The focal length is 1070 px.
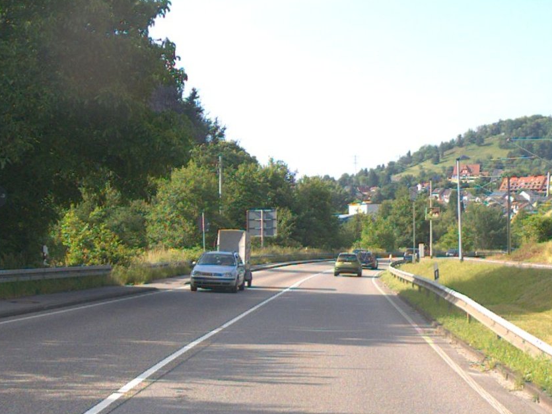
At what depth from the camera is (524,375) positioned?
1256cm

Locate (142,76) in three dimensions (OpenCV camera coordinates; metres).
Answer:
(-4.00, -3.74, 32.15)

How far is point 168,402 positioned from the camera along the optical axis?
1090 centimetres

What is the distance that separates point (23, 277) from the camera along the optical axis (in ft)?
94.3

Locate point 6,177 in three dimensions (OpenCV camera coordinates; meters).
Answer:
(-8.02, -0.82, 31.85)

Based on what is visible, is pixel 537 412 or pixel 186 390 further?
pixel 186 390

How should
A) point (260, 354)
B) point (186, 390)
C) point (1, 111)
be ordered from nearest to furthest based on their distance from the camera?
point (186, 390) → point (260, 354) → point (1, 111)

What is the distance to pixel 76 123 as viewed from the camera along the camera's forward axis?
31650 millimetres

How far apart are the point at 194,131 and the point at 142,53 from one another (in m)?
3.38

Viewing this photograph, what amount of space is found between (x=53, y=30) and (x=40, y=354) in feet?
49.4

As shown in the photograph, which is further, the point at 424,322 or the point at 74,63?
the point at 74,63

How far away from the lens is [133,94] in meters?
32.5

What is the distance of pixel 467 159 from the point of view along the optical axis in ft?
157

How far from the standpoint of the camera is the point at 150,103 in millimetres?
36996

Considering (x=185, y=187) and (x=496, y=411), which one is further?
(x=185, y=187)

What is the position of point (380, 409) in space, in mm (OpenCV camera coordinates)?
(1061, 1964, 10761)

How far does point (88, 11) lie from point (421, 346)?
48.3 feet

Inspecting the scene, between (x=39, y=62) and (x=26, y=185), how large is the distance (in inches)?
183

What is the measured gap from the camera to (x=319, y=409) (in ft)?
35.0

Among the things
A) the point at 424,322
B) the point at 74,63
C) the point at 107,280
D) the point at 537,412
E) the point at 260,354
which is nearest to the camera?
the point at 537,412

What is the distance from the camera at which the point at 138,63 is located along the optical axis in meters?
32.3

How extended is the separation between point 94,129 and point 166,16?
4.80 m

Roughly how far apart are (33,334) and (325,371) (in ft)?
22.6
